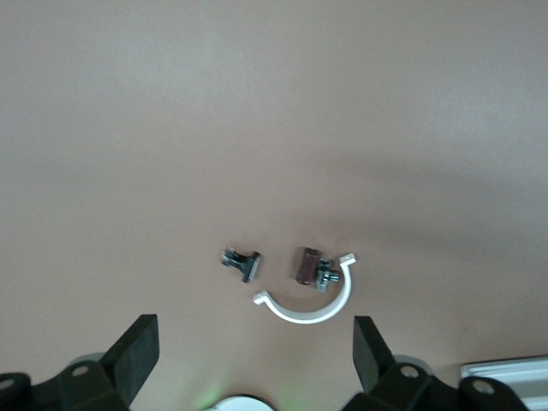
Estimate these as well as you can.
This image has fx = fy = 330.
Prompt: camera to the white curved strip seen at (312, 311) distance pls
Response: 629 mm

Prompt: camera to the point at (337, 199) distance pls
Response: 566 mm

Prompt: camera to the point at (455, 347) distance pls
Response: 634 mm

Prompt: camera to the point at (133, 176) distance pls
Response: 575 mm

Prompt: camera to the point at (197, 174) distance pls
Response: 568 mm

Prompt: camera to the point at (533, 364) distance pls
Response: 619 mm

